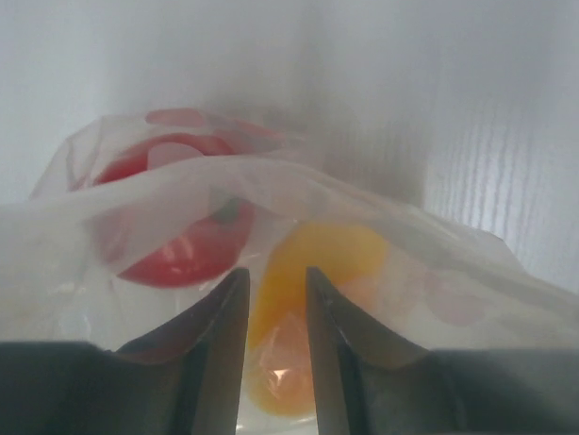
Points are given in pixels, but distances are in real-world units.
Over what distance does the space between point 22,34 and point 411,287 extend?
0.288 metres

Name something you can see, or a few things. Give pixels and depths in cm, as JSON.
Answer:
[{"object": "zip-top bag", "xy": [389, 234], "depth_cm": 20.3}]

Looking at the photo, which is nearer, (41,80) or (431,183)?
(431,183)

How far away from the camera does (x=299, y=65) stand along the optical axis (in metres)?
0.198

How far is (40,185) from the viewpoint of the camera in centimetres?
25.2

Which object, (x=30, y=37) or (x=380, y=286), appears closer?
(x=380, y=286)

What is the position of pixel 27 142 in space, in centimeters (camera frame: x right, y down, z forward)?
(-18.1, -5.2, 25.1)

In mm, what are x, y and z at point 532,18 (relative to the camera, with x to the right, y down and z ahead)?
(111, -91, 170)

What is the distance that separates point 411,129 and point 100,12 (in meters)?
0.194

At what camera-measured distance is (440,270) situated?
0.679 feet

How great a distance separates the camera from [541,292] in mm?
198

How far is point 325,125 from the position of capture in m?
0.202

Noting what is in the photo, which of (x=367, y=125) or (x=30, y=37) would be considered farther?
(x=30, y=37)

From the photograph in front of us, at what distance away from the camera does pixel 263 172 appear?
0.201 m

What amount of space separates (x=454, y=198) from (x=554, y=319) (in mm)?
88

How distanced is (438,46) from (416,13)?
1.9 cm

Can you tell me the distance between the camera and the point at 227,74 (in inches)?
8.19

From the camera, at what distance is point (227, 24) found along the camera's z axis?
0.202 meters
